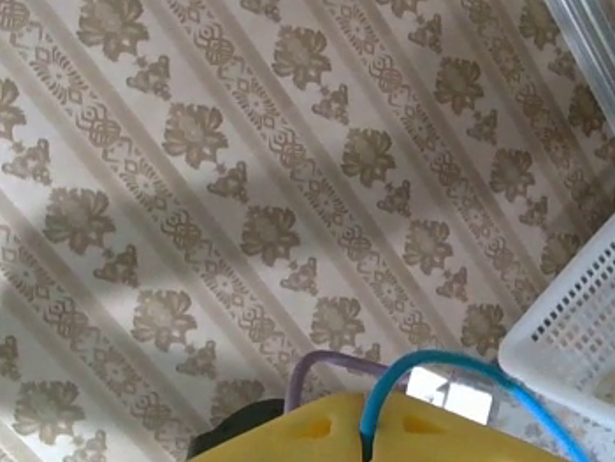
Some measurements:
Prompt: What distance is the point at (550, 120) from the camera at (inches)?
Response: Roughly 33.0 inches.

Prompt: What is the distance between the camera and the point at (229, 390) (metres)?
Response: Around 0.775 metres.

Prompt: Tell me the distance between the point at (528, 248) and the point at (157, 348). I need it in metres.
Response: That's roughly 0.464 metres.

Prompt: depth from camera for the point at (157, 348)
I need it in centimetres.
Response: Depth: 74.3 centimetres.

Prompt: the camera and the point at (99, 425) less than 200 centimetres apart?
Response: yes

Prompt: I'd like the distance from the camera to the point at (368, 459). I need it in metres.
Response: Estimated at 0.075 metres.

